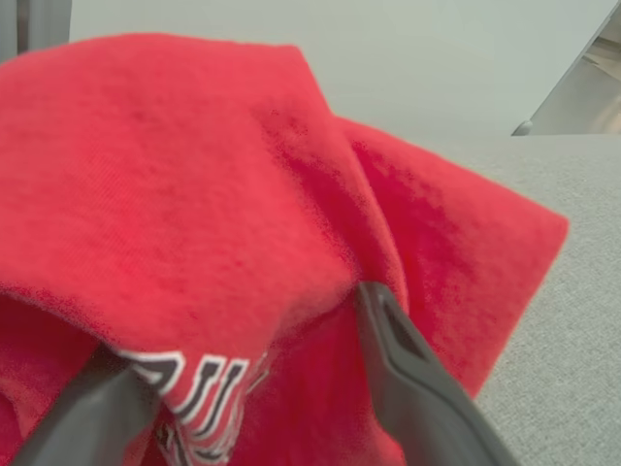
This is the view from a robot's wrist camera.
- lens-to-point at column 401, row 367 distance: 8.2 cm
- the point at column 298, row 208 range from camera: 9.1 cm
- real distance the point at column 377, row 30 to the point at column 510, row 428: 58.2 cm
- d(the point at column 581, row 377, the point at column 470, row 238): 18.5 cm
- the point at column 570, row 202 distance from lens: 41.3 cm
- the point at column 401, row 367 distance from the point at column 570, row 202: 38.6 cm
